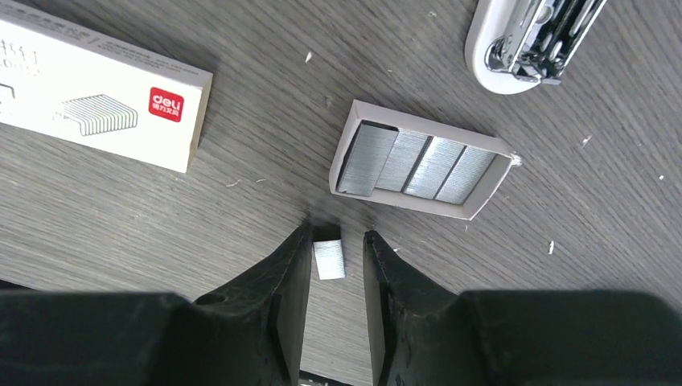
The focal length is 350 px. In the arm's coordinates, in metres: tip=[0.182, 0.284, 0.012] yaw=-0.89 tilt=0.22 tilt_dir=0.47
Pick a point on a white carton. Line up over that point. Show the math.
White carton: pixel (93, 92)
Going straight down, the gripper lands at: (335, 230)
Gap right in the picture: about -0.063 m
Gap up in the picture: about 0.072 m
Picture right, in the arm's axes = (cos(yaw), sin(yaw)) = (cos(-0.89), sin(-0.89)) = (0.629, -0.777)
Picture up, in the arm's axes = (-sin(yaw), cos(yaw)) = (0.777, 0.629)
Move = gap right * picture right + gap up * picture up = -0.063 * (0.629, -0.777) + 0.072 * (0.777, 0.629) = (0.016, 0.094) m
Target = tip + move = (0.182, 0.284) + (0.016, 0.094) = (0.198, 0.378) m
Distance to move = sqrt(0.016^2 + 0.094^2) = 0.095 m
Lined up before the move (within 0.02 m)? 0.095 >= 0.02, so no
